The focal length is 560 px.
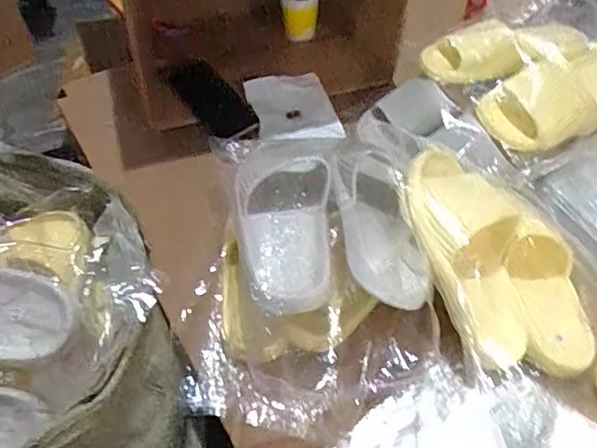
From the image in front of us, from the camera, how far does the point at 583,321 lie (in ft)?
2.11

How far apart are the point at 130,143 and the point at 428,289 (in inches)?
34.57

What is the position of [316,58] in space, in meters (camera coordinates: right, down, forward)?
(0.029, -0.276, 0.943)

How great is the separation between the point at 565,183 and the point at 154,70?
2.218 ft

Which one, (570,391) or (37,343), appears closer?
(37,343)

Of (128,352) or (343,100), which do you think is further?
(343,100)

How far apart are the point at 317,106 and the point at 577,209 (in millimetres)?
410

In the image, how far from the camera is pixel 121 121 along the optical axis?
45.25 inches

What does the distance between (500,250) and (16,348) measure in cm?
49.7

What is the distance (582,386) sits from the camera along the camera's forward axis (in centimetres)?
61.5

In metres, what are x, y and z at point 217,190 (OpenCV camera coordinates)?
(-0.106, -0.045, 0.742)

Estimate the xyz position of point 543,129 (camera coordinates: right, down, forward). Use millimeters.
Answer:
(332, -129, 772)

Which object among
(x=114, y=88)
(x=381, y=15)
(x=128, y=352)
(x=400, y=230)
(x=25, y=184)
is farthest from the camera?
(x=114, y=88)

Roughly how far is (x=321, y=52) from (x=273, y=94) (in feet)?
0.41

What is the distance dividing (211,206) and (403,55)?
423 mm

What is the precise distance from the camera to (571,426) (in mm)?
546

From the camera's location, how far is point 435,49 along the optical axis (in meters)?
0.85

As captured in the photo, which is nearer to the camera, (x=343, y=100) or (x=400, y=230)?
(x=400, y=230)

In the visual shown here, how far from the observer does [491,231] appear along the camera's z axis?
597mm

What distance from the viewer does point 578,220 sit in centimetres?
75.0

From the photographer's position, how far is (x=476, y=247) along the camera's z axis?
0.60 meters

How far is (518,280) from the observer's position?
2.103 feet

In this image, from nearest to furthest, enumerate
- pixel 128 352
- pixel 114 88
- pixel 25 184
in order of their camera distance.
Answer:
pixel 128 352, pixel 25 184, pixel 114 88
